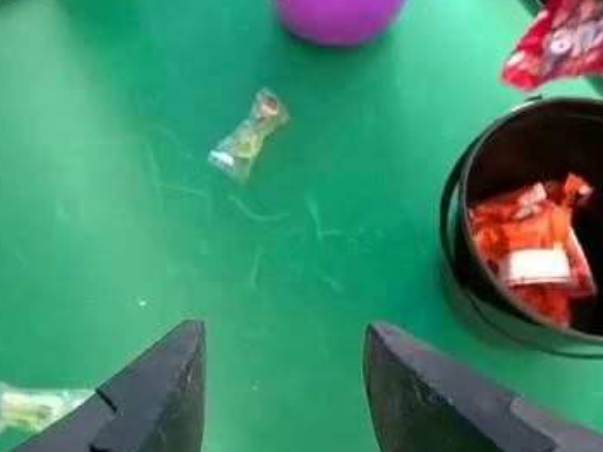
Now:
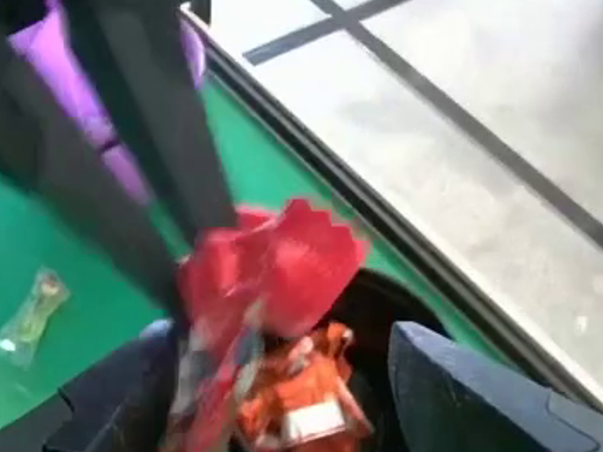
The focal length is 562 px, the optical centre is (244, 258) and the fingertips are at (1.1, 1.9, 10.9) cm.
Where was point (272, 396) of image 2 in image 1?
[497, 234]
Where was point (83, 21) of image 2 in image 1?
out of view
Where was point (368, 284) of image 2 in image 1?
out of view
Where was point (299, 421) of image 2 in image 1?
[522, 264]
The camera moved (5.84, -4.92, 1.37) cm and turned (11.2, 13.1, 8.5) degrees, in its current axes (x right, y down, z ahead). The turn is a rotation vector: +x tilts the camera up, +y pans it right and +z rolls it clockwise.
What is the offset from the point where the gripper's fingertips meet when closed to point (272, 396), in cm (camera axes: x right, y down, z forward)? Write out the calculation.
Same point in image 1: (497, 234)
Lens distortion: small
With the camera's turn undone = (497, 234) rotated by (-11.2, -13.1, -8.5) degrees = (358, 317)
Parallax in x = 358 - 272 = 86 px
Pixels from centre = 358 - 244 = 114 px
Depth = (focal length · move right - pixels from centre · move ahead) / parallax = (562 · 5.84 - 114 · 1.37) / 86 = (3282.08 - 156.18) / 86 = 3125.9 / 86 = 36.3 cm
Right of the camera = (x - centre x) · depth / focal length = (272 - 244) · 36.3 / 562 = 1.8 cm
Down from the camera = (y - centre y) · depth / focal length = (396 - 258) · 36.3 / 562 = 8.9 cm
From the fingertips = (right, down, depth) - fingertips = (1.8, 8.9, 36.3) - (1.1, 1.9, 10.9) = (0.7, 7.0, 25.4) cm
Would closing now pinch that exact spot? no
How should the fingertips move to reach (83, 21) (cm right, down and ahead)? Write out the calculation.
Same point in image 1: out of view, so can't triangulate
Depth ≈ 9.3 cm
Right of the camera = (x - centre x) · depth / focal length = (83 - 244) · 9.3 / 562 = -2.7 cm
Down from the camera = (y - centre y) · depth / focal length = (21 - 258) · 9.3 / 562 = -3.9 cm
From the fingertips = (right, down, depth) - fingertips = (-2.7, -3.9, 9.3) - (1.1, 1.9, 10.9) = (-3.8, -5.8, -1.6) cm
Would closing now pinch that exact spot? no
